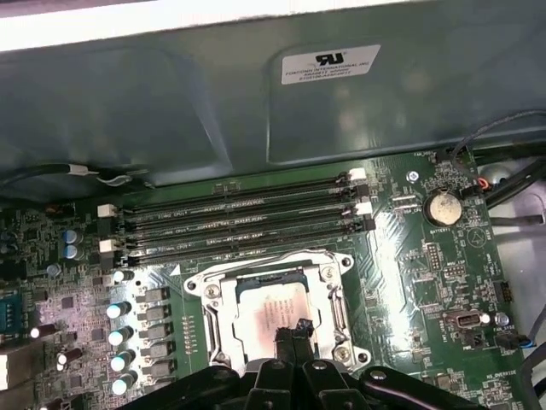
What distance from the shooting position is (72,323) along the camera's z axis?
20.1cm

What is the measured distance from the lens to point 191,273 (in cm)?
20.7

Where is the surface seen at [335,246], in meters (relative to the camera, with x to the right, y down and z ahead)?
(0.040, 0.023, 0.210)

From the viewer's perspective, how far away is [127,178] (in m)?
0.195

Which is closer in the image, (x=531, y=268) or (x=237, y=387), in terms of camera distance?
(x=237, y=387)

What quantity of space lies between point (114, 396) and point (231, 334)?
3.06 inches

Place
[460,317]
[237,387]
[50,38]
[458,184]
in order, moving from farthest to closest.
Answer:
[458,184]
[460,317]
[237,387]
[50,38]

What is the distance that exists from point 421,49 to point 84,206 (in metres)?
0.203

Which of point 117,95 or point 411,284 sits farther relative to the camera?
point 411,284

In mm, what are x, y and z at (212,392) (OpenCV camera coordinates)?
(-17, 51, 93)

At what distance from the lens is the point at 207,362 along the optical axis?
19.8cm

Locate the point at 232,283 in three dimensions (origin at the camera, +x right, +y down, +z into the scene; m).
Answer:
(-0.023, 0.043, 0.200)

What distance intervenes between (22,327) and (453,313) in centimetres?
26.0

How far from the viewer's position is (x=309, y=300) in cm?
19.9

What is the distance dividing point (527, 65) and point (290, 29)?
4.04 inches

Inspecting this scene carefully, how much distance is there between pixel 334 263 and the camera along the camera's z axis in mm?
204

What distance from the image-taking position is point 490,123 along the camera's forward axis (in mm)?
187

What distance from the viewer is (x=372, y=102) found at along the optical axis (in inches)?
5.61

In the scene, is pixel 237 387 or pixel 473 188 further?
pixel 473 188

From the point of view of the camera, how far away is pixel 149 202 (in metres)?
0.213

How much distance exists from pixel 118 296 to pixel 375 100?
18.0cm

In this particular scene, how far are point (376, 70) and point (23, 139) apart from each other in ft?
0.454

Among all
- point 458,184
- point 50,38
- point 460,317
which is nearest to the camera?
point 50,38
